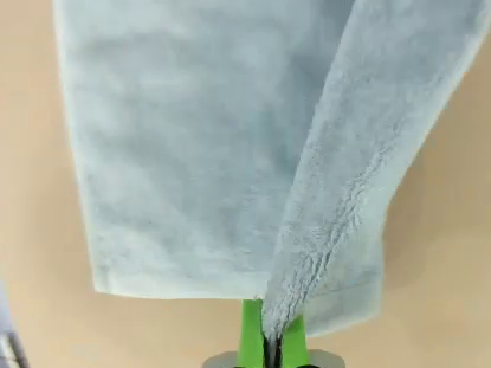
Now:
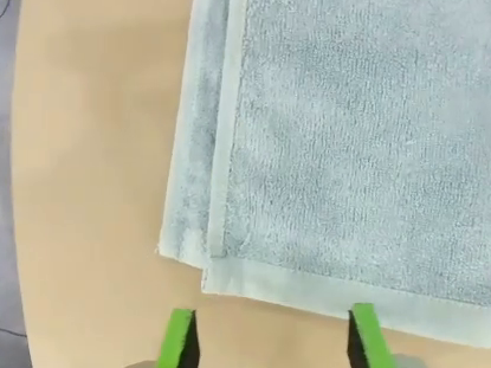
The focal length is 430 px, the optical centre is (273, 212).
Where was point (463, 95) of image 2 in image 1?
[238, 153]
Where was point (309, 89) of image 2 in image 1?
[137, 172]
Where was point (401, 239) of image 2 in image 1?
[223, 264]
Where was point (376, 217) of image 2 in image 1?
[201, 251]
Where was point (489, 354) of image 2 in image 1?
[324, 342]
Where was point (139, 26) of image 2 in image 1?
[36, 147]
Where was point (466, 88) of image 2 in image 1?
[240, 147]
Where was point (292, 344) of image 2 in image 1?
[178, 344]
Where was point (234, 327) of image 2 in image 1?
[139, 335]
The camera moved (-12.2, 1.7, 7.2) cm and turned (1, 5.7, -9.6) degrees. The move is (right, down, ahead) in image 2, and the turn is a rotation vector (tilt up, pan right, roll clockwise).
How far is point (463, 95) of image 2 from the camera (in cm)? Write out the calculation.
In image 1: (238, 153)
Lens distortion: too large to triangulate
Estimated depth ≈ 17.2 cm
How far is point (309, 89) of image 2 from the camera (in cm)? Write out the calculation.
In image 1: (137, 172)
Lens distortion: small
With the camera's turn undone = (137, 172) rotated by (-1, -5.7, 9.6) degrees = (97, 152)
Shift in x = 97 - 309 = -212 px
Pixels from centre = 97 - 273 = -176 px
Depth = (focal length × move right - pixels from centre × move ahead) / shift = (430 × (-12.2) - (-176) × 7.2) / (-212) = (-5246 - (-1267.2)) / (-212) = -3978.8 / (-212) = 18.8 cm
